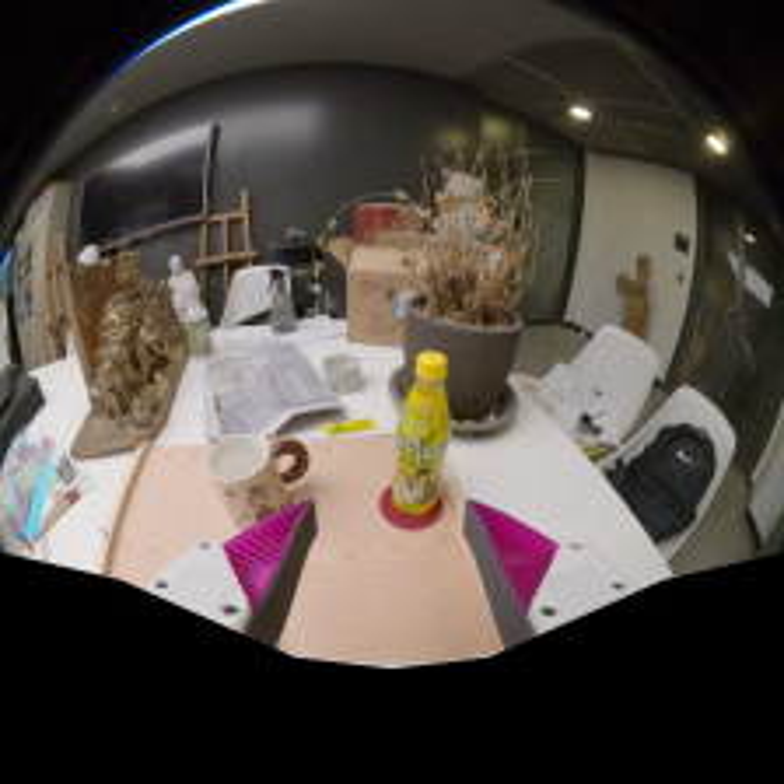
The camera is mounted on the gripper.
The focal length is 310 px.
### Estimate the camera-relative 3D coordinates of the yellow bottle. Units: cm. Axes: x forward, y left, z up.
31.7, -3.4, -3.2

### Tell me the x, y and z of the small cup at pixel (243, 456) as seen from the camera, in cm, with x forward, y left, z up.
36.6, 19.8, -8.7

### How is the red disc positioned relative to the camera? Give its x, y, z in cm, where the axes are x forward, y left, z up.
39.2, -0.6, -17.5

